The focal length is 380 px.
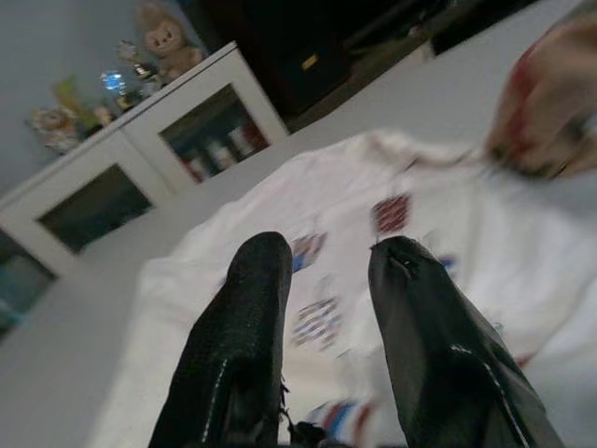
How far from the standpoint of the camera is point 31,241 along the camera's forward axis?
0.957 meters

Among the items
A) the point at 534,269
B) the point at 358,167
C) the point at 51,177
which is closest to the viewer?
the point at 534,269

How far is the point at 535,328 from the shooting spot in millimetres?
186

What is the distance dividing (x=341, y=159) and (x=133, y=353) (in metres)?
0.324

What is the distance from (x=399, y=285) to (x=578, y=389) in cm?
11.1

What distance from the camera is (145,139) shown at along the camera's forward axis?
3.324 ft

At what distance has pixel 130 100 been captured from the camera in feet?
3.619

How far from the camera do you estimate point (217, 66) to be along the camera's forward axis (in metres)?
1.038

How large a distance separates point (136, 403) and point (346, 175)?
12.19 inches

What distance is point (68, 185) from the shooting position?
0.964 metres

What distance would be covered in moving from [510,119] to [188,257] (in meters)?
0.394

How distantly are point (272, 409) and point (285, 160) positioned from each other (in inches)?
22.75

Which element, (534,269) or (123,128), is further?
(123,128)

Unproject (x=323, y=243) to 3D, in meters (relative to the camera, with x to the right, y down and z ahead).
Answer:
(0.020, 0.019, 0.357)

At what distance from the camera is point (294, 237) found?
1.297 feet

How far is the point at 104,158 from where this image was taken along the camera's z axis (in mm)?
982

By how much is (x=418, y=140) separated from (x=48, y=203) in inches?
36.78

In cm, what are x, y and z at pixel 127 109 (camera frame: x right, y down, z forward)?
(-51.7, -33.5, 112.0)

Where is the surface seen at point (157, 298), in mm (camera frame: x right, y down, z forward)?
(-170, 89, 446)

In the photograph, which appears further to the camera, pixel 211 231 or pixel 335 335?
pixel 211 231

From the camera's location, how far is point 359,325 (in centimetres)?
25.0

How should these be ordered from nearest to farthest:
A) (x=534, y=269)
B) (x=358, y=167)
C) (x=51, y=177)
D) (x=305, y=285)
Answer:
1. (x=534, y=269)
2. (x=305, y=285)
3. (x=358, y=167)
4. (x=51, y=177)
